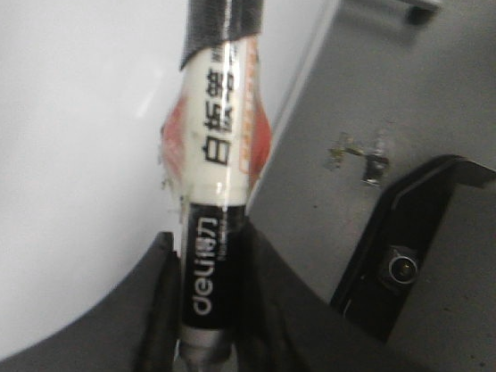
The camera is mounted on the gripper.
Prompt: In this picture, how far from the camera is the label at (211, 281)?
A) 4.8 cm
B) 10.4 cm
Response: B) 10.4 cm

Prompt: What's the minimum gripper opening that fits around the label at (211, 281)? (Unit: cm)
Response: 1.3 cm

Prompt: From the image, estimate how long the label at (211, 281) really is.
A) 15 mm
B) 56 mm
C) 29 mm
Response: C) 29 mm

